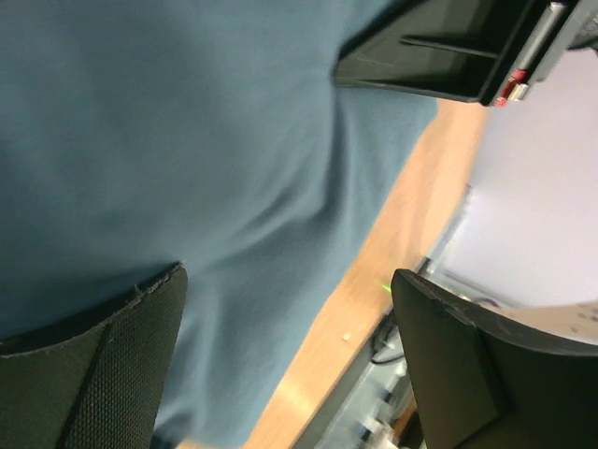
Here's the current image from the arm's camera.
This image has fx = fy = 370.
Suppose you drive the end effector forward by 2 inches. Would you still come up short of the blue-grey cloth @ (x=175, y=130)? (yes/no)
No.
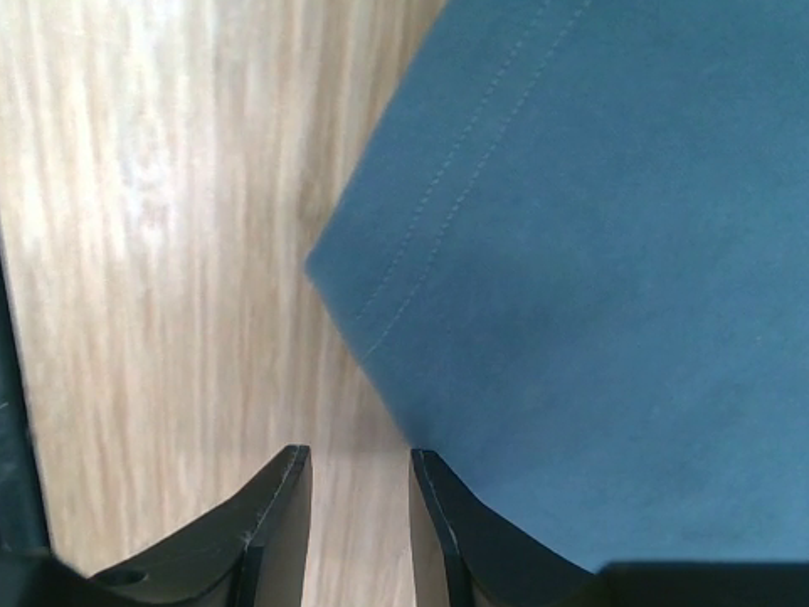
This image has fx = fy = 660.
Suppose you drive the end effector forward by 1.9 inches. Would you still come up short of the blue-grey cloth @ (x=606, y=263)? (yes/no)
No.
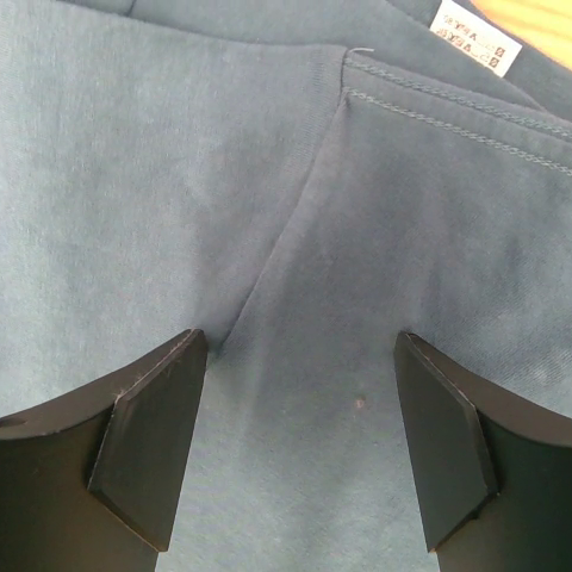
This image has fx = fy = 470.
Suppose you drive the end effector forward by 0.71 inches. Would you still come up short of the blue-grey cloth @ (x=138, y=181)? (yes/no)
Yes.
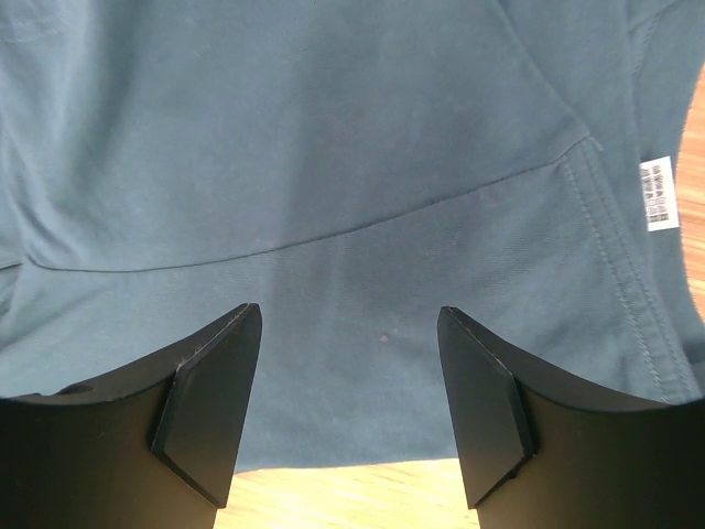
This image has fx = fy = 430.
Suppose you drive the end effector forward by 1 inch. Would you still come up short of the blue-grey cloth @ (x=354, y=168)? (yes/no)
Yes.
